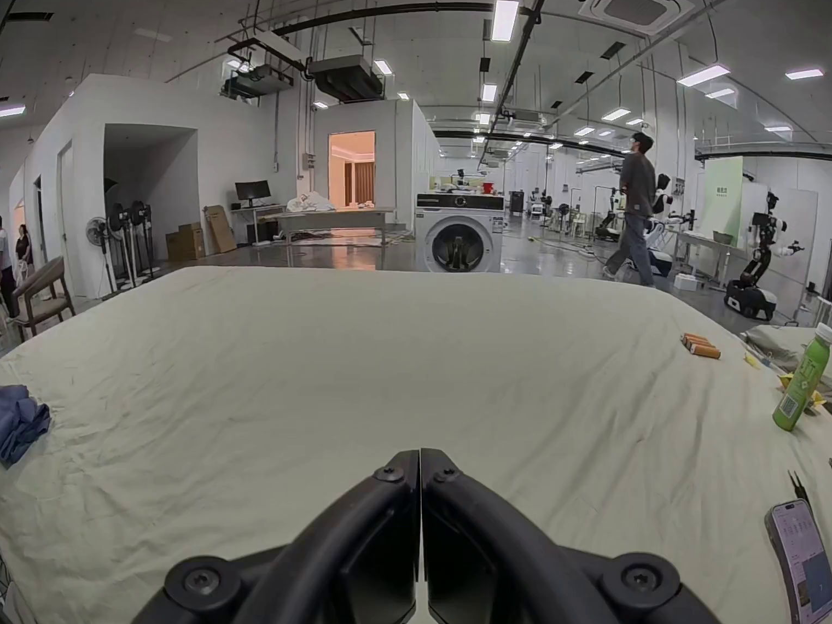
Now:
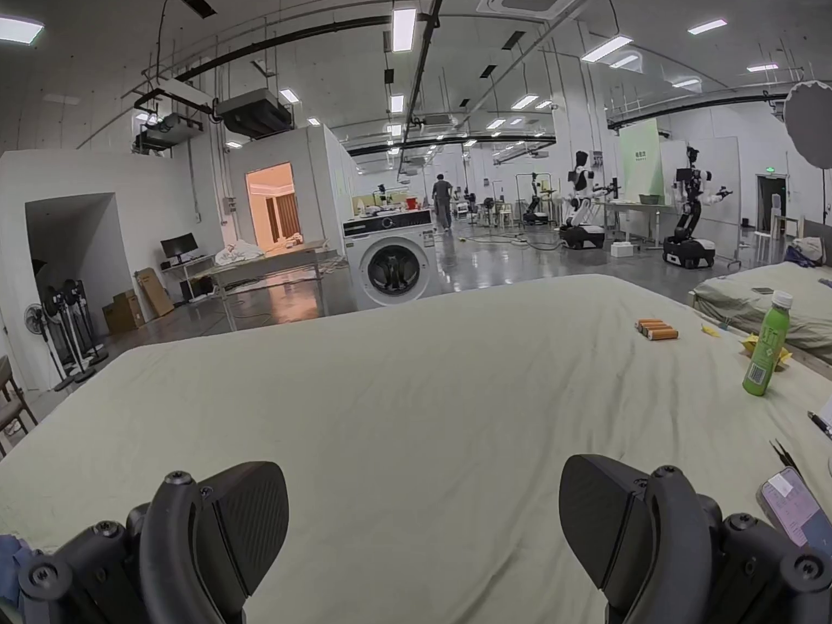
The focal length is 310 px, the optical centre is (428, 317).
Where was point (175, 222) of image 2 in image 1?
[252, 167]
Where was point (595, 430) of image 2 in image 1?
[620, 411]
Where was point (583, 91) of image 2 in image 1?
[675, 115]
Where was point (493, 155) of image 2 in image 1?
[577, 163]
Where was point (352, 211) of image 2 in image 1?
[427, 186]
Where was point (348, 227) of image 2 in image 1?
[421, 198]
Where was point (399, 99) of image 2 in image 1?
[491, 89]
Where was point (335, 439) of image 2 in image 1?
[366, 362]
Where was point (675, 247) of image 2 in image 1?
[738, 292]
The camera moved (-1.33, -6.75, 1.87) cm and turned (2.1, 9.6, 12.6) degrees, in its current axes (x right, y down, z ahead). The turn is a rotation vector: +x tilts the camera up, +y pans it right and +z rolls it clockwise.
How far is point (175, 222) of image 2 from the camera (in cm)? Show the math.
Same point in image 1: (252, 167)
Lens distortion: too large to triangulate
Estimated depth ≈ 473.7 cm
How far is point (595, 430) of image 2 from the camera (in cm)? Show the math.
Same point in image 1: (620, 411)
Lens distortion: too large to triangulate
Estimated depth ≈ 36.8 cm
